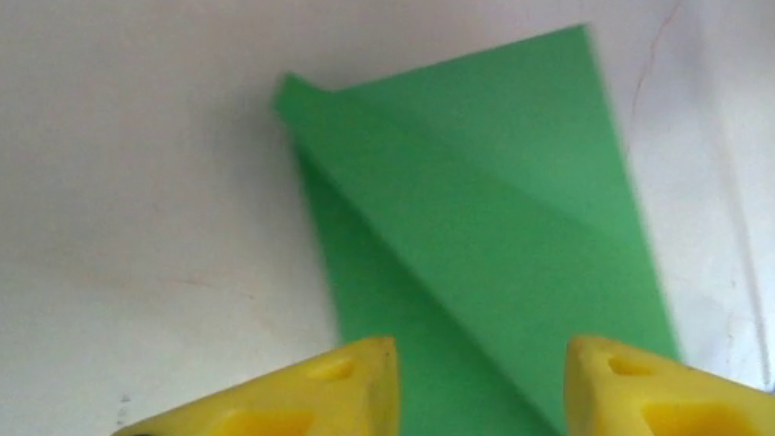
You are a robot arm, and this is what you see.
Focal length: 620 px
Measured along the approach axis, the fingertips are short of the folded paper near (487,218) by 7 centimeters.
